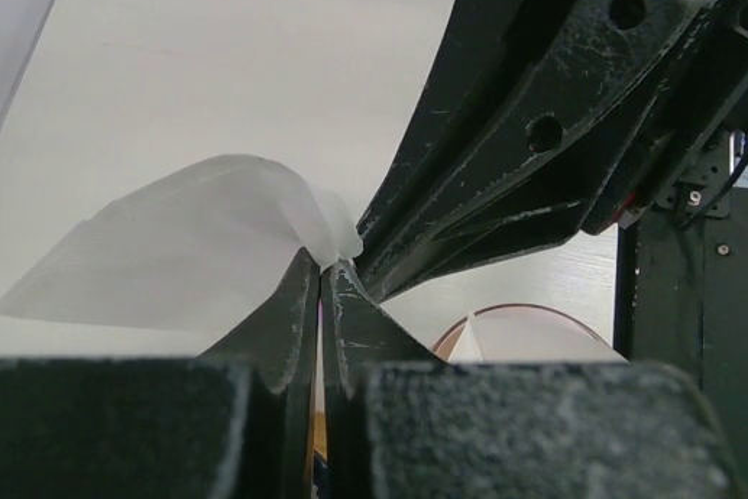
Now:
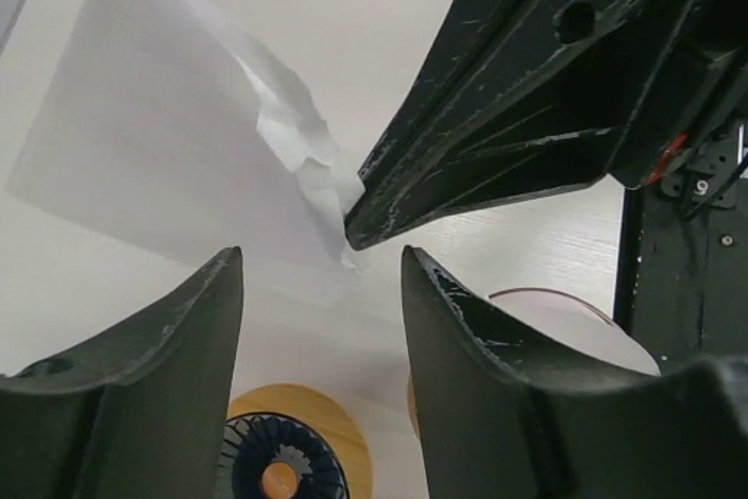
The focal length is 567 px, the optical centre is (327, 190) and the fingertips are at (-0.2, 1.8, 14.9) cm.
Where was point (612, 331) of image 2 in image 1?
[597, 345]
